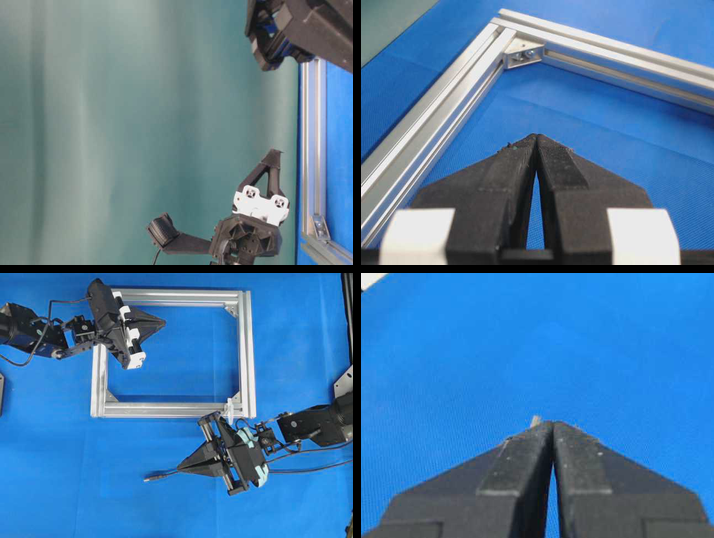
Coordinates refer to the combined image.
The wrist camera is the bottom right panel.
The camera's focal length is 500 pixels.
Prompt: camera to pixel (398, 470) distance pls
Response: Close to 0.258 m.

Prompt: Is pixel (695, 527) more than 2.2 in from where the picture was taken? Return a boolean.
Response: true

